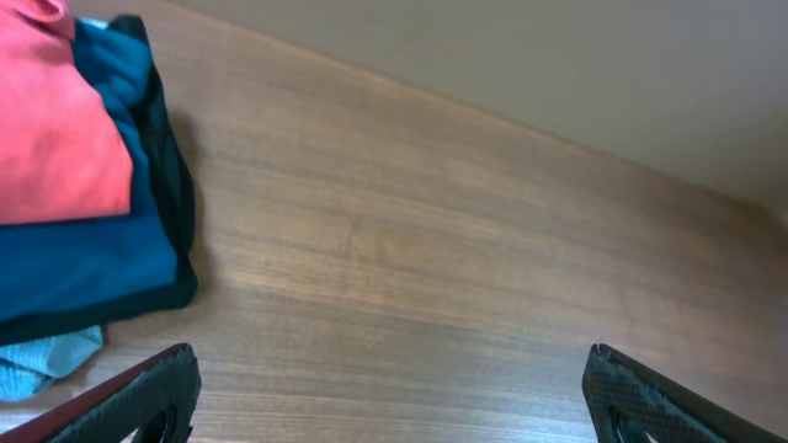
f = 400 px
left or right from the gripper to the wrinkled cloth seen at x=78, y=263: Left.
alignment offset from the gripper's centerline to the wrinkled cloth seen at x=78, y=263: Left: 18.1 cm; down: 4.9 cm.
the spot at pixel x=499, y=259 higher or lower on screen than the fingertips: Higher.
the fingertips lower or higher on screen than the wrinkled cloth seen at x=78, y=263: Lower.
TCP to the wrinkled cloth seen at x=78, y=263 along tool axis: 12.2 cm.
